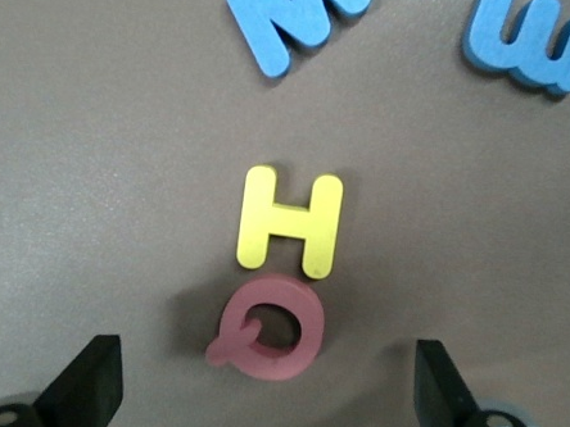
Edge to edge, how wide is the pink letter at (235,346)? Write numbers in words. three centimetres
how far away is the pink letter at (235,346) from the camera in this shot
Write numbers in words. sixteen centimetres
